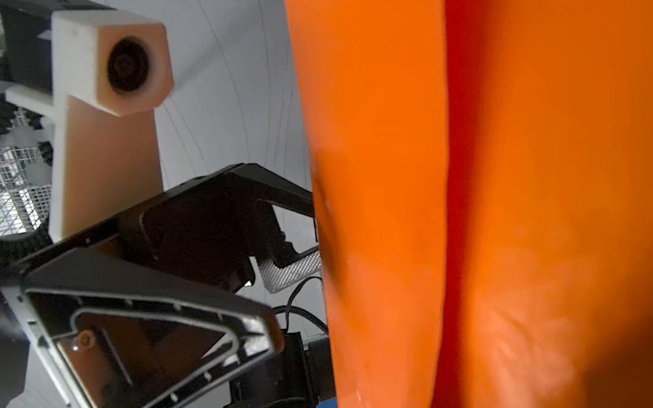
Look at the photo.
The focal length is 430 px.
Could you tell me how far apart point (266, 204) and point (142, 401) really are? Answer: 0.104 metres
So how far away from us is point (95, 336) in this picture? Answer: 0.168 metres
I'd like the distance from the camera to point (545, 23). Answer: 0.043 metres
